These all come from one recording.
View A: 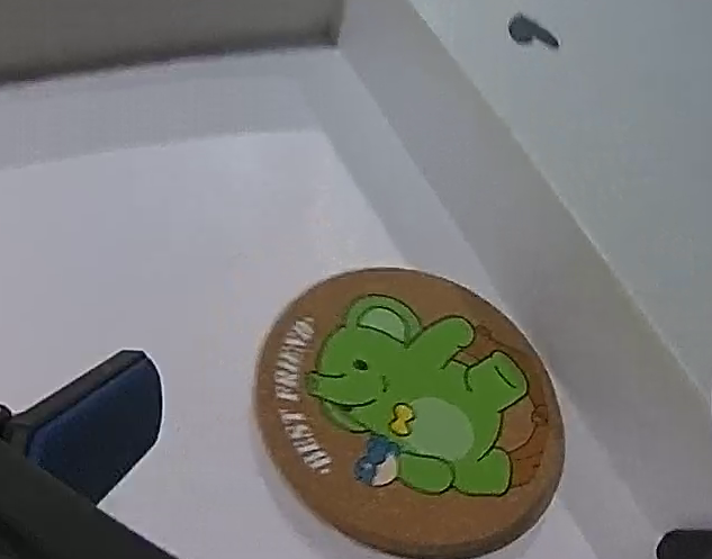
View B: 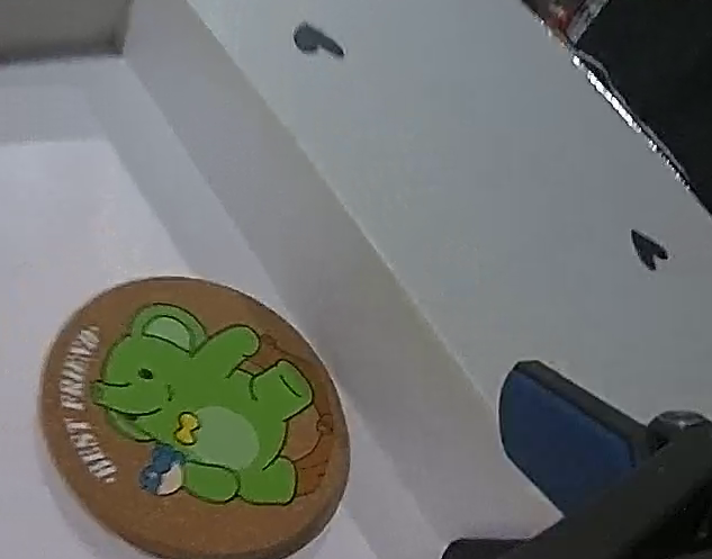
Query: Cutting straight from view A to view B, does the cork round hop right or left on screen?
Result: Left.
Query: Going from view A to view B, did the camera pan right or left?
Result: Right.
